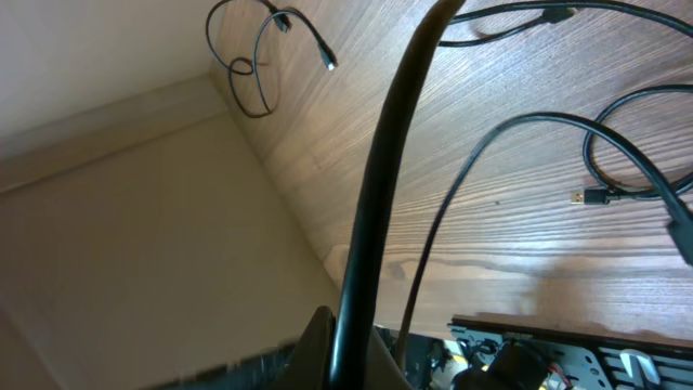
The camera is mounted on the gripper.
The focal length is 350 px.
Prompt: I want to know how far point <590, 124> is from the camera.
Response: 32.1 centimeters.

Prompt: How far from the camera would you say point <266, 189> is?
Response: 93.7 centimeters.

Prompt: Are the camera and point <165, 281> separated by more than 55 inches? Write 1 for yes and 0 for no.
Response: 0

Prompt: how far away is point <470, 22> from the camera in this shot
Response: 36.2 centimeters.

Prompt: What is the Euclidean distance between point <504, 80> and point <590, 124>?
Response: 9.2 centimeters.

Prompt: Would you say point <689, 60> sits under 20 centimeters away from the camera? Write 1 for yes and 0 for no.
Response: 0

